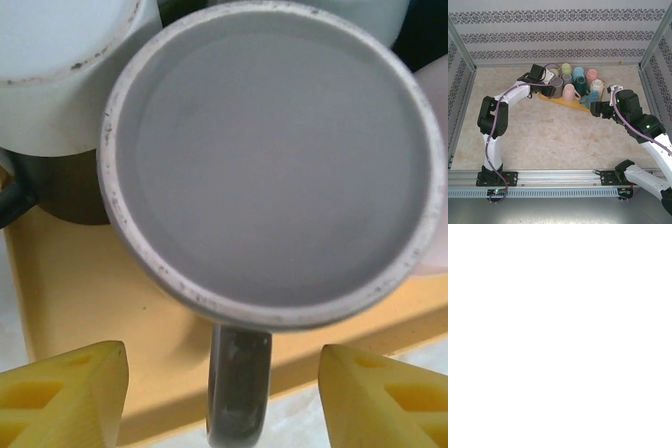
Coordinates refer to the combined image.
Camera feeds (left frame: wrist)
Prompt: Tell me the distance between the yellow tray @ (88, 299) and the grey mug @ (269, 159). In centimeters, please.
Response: That's roughly 13.2 centimeters.

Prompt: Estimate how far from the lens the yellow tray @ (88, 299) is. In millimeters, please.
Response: Approximately 175 millimeters.

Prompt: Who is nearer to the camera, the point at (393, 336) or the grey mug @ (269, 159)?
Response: Should be the grey mug @ (269, 159).

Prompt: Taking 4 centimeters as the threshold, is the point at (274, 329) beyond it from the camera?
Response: Yes.

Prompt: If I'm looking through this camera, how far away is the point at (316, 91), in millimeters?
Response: 83 millimeters or so.

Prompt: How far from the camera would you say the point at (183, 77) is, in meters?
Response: It's roughly 0.081 meters from the lens.

